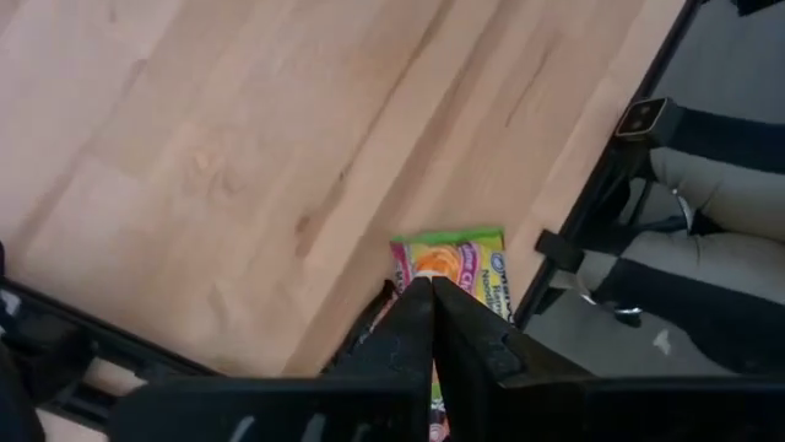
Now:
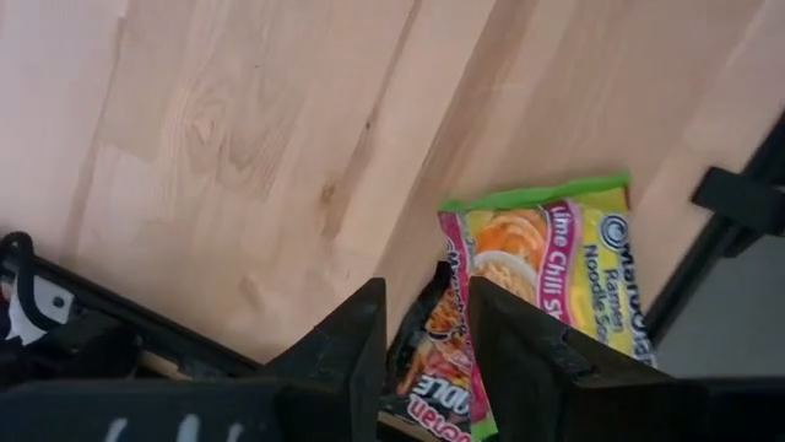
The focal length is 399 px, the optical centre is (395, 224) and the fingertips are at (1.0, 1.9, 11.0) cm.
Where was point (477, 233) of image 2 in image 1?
[417, 258]
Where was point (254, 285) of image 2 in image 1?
[222, 295]
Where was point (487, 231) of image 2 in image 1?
[424, 257]
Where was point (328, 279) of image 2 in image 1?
[292, 292]
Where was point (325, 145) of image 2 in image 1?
[306, 186]
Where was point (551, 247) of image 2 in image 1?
[463, 269]
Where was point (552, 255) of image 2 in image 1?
[464, 275]
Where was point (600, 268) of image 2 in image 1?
[490, 284]
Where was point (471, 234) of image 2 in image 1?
[413, 258]
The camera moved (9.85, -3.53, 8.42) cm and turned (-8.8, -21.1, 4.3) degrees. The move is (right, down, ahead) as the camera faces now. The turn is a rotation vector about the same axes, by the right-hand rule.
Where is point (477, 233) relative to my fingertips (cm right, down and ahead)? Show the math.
Same point in image 1: (417, 258)
Lens distortion: small
Without the rotation = (417, 258) rotated by (8.8, 21.1, -4.3) degrees = (575, 188)
Disparity in x = 575 - 477 = 98 px
Pixels from centre = 575 - 395 = 180 px
Depth = (focal length · move right - pixels from centre · move ahead) / disparity = (399 · 9.85 - 180 · 8.42) / 98 = (3930.15 - 1515.6) / 98 = 2414.55 / 98 = 24.6 cm
Right of the camera = (x - centre x) · depth / focal length = (477 - 395) · 24.6 / 399 = 5.1 cm
Down from the camera = (y - centre y) · depth / focal length = (233 - 224) · 24.6 / 399 = 0.6 cm
Offset = (right, down, depth) - fingertips = (5.1, 0.6, 24.6) - (1.0, 1.9, 11.0) = (4.1, -1.3, 13.6) cm
Between the fingers? no
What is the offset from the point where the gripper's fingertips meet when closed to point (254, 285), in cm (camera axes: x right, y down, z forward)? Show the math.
Same point in image 1: (222, 295)
Lens distortion: small
Without the rotation = (222, 295) rotated by (8.8, 21.1, -4.3) degrees = (383, 236)
Disparity in x = 383 - 254 = 129 px
Pixels from centre = 383 - 395 = -12 px
Depth = (focal length · move right - pixels from centre · move ahead) / disparity = (399 · 9.85 - (-12) · 8.42) / 129 = (3930.15 - (-101.04)) / 129 = 4031.19 / 129 = 31.2 cm
Right of the camera = (x - centre x) · depth / focal length = (254 - 395) · 31.2 / 399 = -11.0 cm
Down from the camera = (y - centre y) · depth / focal length = (285 - 224) · 31.2 / 399 = 4.8 cm
Offset = (right, down, depth) - fingertips = (-11.0, 4.8, 31.2) - (1.0, 1.9, 11.0) = (-12.0, 2.9, 20.2) cm
Between the fingers? no
